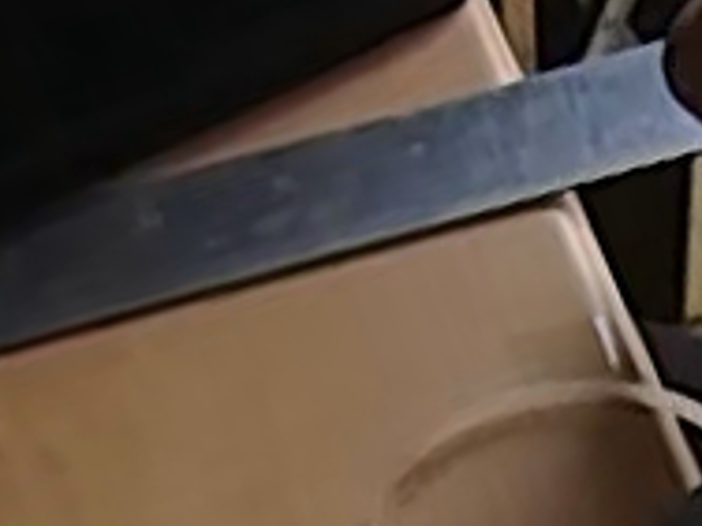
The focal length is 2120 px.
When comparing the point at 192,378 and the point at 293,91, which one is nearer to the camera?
the point at 192,378

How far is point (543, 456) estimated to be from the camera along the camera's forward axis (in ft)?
1.149

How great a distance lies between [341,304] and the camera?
377mm

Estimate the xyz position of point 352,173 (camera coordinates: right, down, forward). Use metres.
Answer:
(0.000, -0.017, 0.392)

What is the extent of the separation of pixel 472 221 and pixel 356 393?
0.140 ft

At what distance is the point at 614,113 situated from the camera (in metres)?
0.396

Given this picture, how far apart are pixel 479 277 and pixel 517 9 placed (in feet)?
2.045

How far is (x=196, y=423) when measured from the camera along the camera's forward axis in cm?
36.0

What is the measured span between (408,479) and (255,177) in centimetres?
7.3

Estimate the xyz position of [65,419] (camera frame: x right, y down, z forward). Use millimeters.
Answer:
(-48, 26, 363)

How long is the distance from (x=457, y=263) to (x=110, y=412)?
0.219 feet

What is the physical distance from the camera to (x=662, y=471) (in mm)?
347

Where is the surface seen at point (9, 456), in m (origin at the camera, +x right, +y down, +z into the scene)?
(-0.056, 0.032, 0.357)

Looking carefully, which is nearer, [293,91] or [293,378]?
[293,378]

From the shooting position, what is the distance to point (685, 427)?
1.151 feet

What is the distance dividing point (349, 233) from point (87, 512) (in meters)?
0.071

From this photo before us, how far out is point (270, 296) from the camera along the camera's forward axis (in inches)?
14.88

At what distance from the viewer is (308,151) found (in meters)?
0.397

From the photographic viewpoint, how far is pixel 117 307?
14.91 inches

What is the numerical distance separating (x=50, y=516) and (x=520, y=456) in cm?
7.7
